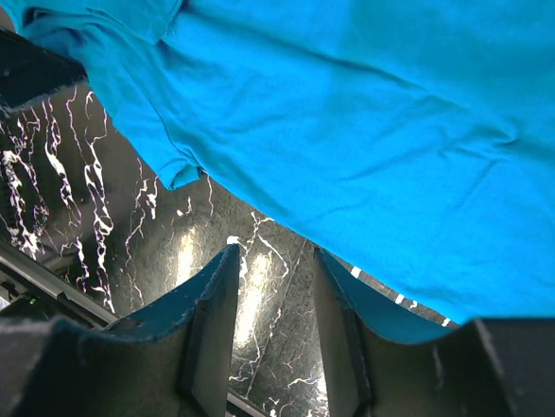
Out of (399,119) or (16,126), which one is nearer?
(399,119)

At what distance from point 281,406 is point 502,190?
0.989 ft

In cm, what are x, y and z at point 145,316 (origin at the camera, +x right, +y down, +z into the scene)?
(-2.9, 2.4, 8.1)

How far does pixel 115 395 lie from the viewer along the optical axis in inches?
1.85

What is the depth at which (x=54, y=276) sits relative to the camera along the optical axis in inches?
18.96

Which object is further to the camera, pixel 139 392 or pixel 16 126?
pixel 16 126

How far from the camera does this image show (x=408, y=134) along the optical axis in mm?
210

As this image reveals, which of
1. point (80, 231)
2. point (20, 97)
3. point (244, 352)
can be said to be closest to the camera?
point (20, 97)

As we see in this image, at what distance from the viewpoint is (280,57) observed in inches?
8.77

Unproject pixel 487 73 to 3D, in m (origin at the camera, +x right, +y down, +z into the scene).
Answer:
(0.104, -0.067, 0.182)

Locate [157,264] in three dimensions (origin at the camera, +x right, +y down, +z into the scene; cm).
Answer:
(-12.0, 5.6, 37.0)

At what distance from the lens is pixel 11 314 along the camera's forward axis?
1.591 feet

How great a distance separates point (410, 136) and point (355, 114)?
34 millimetres

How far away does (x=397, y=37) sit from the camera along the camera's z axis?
19.2 centimetres

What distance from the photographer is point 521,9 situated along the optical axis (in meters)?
0.166

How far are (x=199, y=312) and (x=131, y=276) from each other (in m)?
0.349

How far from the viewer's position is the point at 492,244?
215mm

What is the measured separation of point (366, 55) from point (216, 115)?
11.1 centimetres

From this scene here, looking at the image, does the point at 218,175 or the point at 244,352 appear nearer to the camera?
the point at 218,175

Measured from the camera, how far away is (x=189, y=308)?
0.281 feet

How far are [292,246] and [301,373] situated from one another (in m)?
0.138

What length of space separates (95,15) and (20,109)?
3.19 inches

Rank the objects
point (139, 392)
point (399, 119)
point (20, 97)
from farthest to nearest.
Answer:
point (20, 97) > point (399, 119) > point (139, 392)
